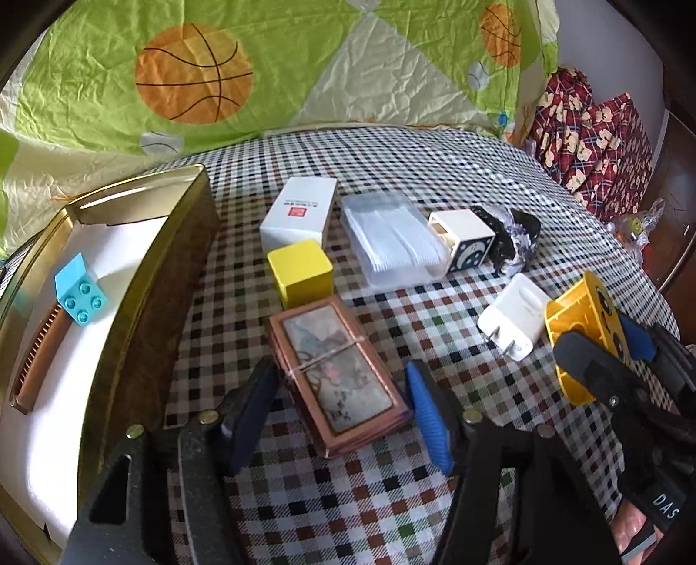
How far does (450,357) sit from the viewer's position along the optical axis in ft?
0.433

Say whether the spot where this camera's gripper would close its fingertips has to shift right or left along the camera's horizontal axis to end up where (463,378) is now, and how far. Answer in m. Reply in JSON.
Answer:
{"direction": "right", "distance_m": 0.065}

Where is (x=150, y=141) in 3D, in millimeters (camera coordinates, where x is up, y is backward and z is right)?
(217, -253, -266)

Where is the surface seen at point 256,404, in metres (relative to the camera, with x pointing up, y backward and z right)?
(-0.040, -0.089, -0.031)

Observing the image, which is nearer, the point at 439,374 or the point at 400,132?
the point at 439,374

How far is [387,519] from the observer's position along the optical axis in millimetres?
82

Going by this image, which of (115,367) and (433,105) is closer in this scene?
(115,367)

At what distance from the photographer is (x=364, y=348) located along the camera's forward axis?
117mm

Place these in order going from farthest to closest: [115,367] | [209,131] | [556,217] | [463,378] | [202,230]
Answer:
[209,131], [556,217], [202,230], [463,378], [115,367]

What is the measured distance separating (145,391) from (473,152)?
48.0 centimetres

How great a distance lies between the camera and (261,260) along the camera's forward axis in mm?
174

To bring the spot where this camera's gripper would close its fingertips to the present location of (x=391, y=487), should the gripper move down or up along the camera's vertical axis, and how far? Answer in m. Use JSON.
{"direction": "down", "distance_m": 0.047}

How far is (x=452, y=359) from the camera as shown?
0.432ft

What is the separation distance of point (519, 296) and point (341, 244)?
0.410 feet

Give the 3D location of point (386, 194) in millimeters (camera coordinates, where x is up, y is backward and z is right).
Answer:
(79, -192, 36)

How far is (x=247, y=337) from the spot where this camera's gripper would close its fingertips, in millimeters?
52

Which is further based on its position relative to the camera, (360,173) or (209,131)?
(209,131)

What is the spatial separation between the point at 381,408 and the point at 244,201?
0.692 ft

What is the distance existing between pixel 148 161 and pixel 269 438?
407 millimetres

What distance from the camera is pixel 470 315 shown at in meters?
0.151

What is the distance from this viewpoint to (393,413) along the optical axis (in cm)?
9.8

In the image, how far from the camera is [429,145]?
333 millimetres

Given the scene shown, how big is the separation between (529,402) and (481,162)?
358 mm

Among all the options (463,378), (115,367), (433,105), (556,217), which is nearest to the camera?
(115,367)

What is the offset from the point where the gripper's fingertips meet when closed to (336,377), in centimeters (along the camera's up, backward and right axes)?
(0.1, 2.3, -0.2)

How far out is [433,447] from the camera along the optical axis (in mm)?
77

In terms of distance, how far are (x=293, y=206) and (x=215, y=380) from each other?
4.72 inches
